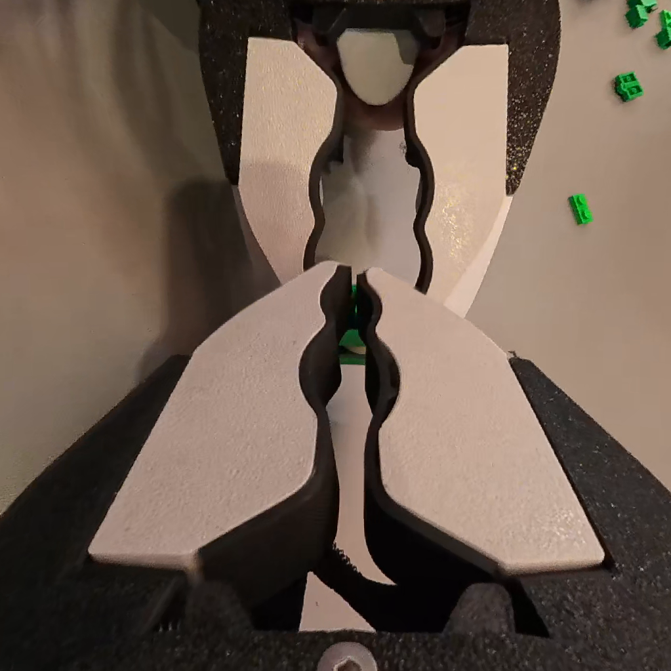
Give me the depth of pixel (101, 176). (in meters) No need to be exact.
0.19

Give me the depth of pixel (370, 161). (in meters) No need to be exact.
0.23

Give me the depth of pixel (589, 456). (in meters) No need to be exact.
0.08

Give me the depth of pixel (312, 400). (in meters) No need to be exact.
0.10

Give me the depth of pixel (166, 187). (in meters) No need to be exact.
0.20

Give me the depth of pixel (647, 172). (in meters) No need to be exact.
0.31

